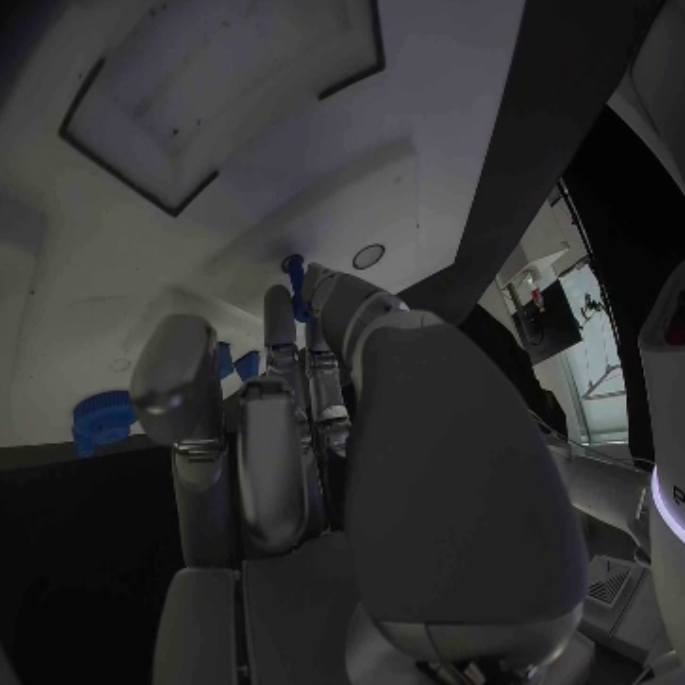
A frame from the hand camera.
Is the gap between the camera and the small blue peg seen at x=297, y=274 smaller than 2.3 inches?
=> No
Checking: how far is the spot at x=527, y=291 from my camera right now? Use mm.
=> 1388
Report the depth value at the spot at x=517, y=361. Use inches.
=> 47.9
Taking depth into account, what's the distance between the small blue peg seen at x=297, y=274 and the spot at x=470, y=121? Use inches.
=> 4.3
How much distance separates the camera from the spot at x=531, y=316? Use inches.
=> 56.0
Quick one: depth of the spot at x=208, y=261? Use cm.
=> 11.1
